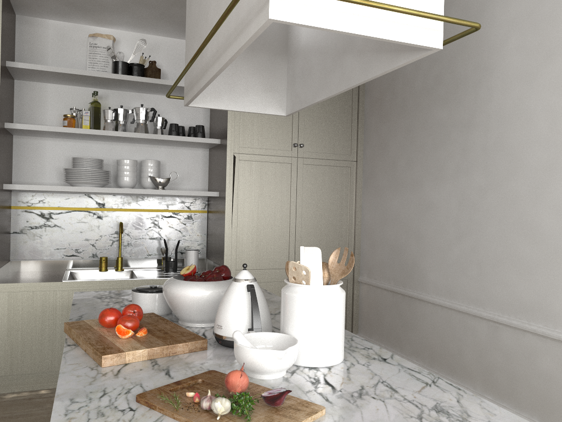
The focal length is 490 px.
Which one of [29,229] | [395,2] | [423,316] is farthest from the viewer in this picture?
[29,229]

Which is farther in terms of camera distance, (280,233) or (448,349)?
(280,233)

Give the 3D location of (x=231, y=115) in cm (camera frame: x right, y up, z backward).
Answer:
(-33, 64, -327)

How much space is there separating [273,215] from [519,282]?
166 cm

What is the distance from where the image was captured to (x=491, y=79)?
2.49 m

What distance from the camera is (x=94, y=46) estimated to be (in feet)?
11.0

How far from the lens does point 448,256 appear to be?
276 cm

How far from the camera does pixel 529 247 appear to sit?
88.6 inches

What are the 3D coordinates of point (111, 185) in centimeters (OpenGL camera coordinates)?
(-122, 18, -351)

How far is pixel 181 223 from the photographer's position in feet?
12.1

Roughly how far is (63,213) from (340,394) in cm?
287

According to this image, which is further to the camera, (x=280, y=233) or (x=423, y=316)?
(x=280, y=233)

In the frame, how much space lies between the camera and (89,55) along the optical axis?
334 centimetres

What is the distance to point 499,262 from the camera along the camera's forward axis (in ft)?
7.91

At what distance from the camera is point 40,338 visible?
2884mm

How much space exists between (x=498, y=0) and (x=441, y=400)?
7.12 ft

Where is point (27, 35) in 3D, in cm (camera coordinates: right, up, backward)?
(-172, 119, -330)

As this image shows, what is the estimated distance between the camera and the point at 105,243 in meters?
3.49

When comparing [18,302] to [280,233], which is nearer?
[18,302]

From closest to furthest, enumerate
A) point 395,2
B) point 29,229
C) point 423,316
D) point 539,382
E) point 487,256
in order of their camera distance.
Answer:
point 395,2
point 539,382
point 487,256
point 423,316
point 29,229

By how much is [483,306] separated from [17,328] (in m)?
2.61

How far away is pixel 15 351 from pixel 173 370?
2.13 meters

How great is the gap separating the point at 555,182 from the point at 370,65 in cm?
129
